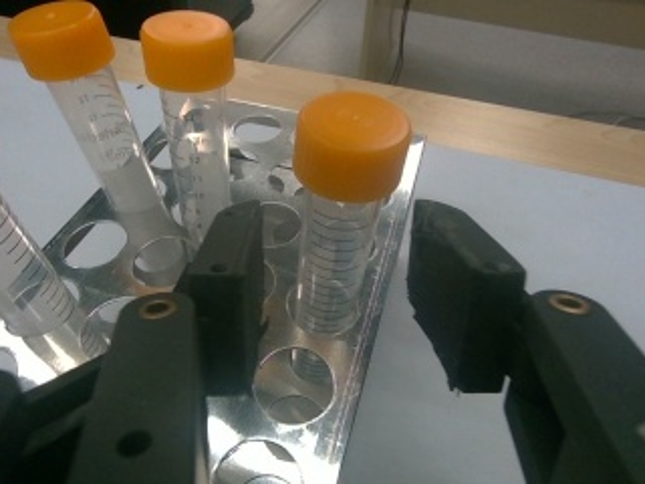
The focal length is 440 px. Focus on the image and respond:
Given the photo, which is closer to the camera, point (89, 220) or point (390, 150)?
point (390, 150)

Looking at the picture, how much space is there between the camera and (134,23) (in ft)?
4.370

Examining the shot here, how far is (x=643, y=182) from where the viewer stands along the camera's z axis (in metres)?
0.304

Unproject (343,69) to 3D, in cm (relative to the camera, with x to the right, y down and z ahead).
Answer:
(8.4, -70.3, 178.8)

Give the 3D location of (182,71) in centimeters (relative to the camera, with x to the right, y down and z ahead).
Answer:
(-3.1, -3.8, 9.6)

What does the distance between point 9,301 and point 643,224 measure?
0.297m

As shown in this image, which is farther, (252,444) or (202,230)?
(202,230)

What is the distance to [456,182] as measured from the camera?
0.874 ft

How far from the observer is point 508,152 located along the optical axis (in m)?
0.320

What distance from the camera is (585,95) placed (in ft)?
5.583

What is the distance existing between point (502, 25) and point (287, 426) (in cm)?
143.5

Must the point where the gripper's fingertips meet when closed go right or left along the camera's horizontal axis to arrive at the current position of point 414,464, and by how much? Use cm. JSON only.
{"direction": "right", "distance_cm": 2.9}

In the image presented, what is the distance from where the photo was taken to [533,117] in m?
0.353

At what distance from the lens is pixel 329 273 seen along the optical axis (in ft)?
0.287

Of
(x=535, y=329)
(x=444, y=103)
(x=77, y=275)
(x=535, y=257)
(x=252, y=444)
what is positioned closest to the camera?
(x=535, y=329)

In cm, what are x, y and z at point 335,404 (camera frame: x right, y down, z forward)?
(0.3, 3.7, 10.0)

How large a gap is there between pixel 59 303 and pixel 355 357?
2.97 inches

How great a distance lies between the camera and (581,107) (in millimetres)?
1643

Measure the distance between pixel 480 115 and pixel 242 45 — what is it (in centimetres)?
177.9

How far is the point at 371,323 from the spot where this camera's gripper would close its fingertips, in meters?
0.017

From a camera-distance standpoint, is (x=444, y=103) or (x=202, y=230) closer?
(x=202, y=230)

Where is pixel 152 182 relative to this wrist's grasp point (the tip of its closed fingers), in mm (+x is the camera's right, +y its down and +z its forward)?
(-57, -25, 20)

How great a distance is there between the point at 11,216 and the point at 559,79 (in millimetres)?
2072

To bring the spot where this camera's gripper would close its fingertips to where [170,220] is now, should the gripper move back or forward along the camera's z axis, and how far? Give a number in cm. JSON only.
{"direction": "forward", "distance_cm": 2.3}

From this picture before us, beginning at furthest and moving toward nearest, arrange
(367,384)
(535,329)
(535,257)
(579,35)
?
(579,35) > (535,257) > (367,384) > (535,329)

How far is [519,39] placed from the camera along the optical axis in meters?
2.009

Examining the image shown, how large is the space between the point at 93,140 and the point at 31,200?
6.45 inches
